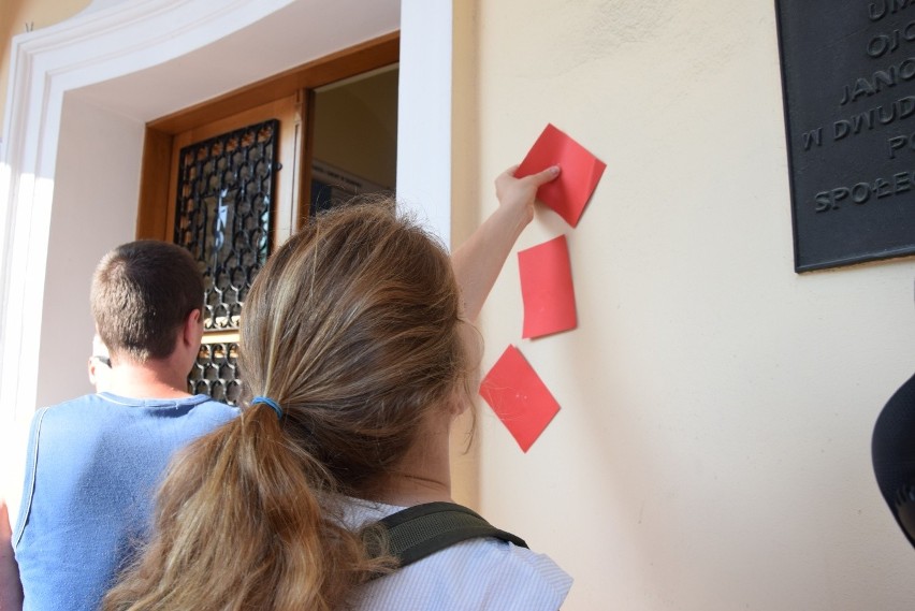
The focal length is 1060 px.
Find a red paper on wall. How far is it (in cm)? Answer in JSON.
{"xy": [547, 288], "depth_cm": 228.3}
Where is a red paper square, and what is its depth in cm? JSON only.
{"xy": [519, 397], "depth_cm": 230.6}
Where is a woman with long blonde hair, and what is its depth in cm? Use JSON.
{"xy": [343, 432], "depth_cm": 154.9}
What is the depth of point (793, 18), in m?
1.92
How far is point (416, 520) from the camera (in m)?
1.52
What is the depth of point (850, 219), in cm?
181.6
